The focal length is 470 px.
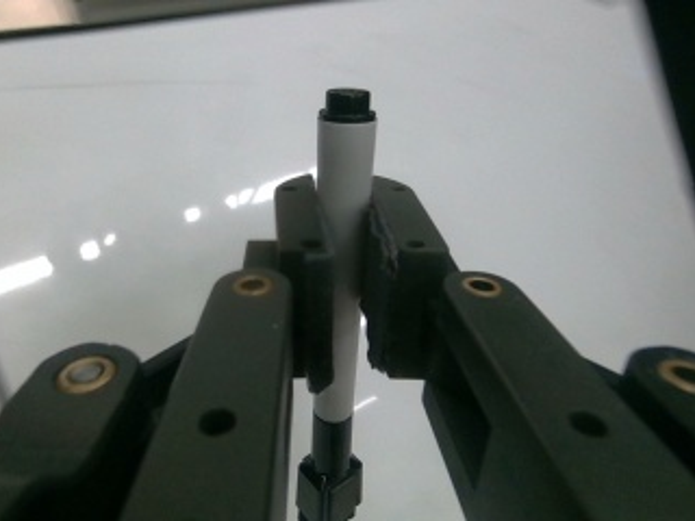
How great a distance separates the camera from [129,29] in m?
0.16

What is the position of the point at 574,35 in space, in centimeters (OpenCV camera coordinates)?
(13.0, -13.0, 28.2)

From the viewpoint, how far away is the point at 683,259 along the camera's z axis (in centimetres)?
31.6

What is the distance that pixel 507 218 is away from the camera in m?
0.24

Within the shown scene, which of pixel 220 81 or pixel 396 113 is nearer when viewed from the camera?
pixel 220 81

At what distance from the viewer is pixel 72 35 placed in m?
0.15

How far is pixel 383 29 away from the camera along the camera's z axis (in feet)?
0.69

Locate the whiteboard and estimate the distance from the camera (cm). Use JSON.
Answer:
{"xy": [524, 142], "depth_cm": 25.5}

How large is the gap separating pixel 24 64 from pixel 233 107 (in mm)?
69

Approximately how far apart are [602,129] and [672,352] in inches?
10.18

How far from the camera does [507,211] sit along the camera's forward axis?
0.799 feet

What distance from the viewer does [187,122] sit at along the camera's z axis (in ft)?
0.56

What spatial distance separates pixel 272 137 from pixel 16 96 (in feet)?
0.29

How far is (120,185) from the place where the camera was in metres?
0.16

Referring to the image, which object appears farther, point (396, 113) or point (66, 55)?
point (396, 113)

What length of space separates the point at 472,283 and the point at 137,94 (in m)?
0.14

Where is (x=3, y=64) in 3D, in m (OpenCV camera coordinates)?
(-0.108, -0.062, 0.139)

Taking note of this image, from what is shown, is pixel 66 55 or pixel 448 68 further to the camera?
pixel 448 68

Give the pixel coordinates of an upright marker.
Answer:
[344, 207]
